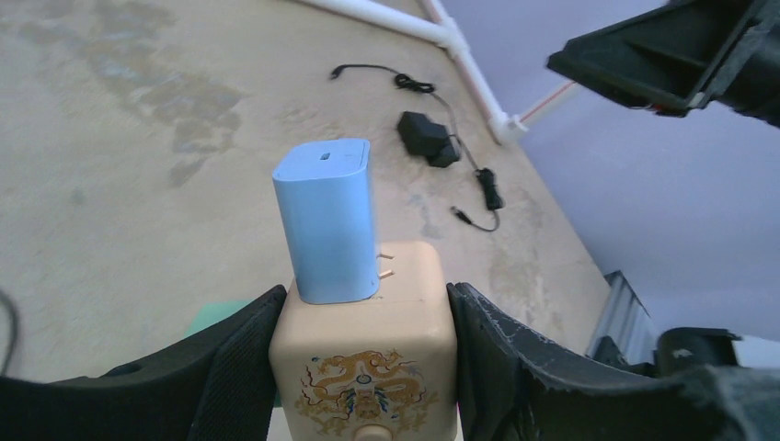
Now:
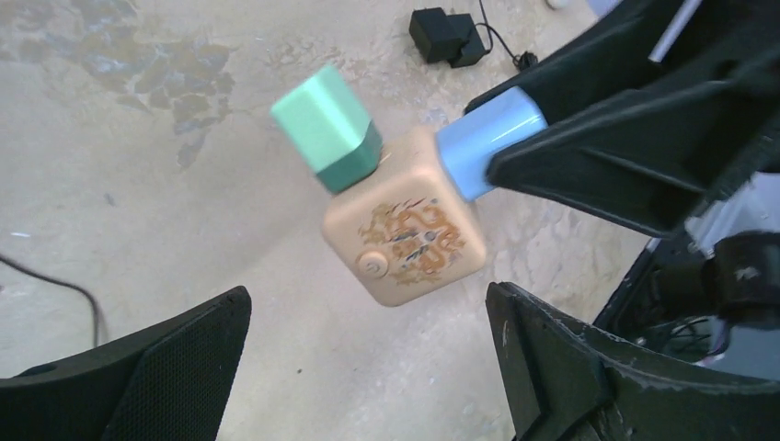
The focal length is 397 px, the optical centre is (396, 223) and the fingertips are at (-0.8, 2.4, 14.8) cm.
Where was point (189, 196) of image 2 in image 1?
[173, 215]
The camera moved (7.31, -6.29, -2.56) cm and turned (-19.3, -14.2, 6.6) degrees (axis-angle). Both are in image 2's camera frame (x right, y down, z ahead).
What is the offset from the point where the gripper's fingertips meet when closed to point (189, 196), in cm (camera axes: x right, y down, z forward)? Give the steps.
Same point in image 1: (173, 215)
Lens distortion: small
With the camera's turn undone = (173, 215) rotated by (19.3, 14.2, -6.6) degrees = (274, 102)
Disparity in y = 102 - 196 = -94 px
Pixels from centre = 102 - 223 = -121 px
Depth = (focal length × move down - pixels from centre × move ahead) / disparity = (397 × (-6.29) - (-121) × (-2.56)) / (-94) = (-2497.13 - 309.76) / (-94) = -2806.89 / (-94) = 29.9 cm
Right of the camera = (x - centre x) × depth / focal length = (189 - 396) × 29.9 / 397 = -15.6 cm
Down from the camera = (y - centre y) × depth / focal length = (196 - 223) × 29.9 / 397 = -2.0 cm
Offset = (right, down, depth) - fingertips = (-15.6, -2.0, 29.9) - (-0.8, 2.4, 14.8) = (-14.8, -4.4, 15.1) cm
Between the fingers? no
